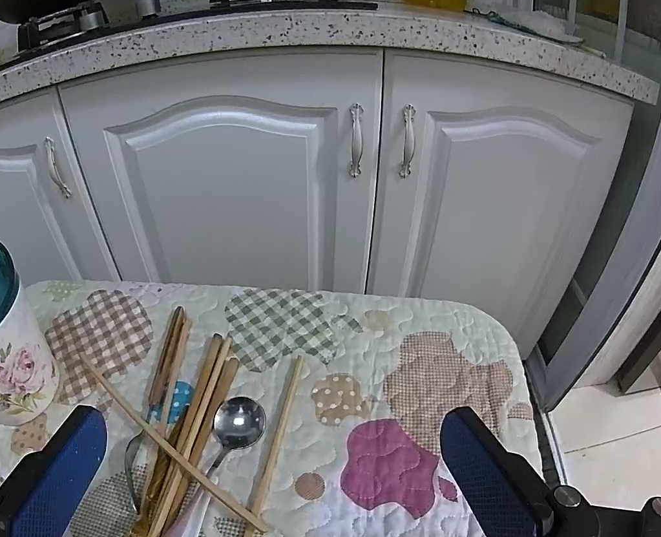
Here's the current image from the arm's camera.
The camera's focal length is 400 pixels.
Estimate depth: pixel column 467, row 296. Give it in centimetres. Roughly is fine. 73
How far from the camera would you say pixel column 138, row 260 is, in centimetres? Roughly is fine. 63
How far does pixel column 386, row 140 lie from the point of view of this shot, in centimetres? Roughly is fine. 53
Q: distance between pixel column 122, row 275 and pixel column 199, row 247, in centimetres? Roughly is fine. 17
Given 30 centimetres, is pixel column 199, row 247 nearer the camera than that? No.
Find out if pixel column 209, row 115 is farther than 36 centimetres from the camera Yes.
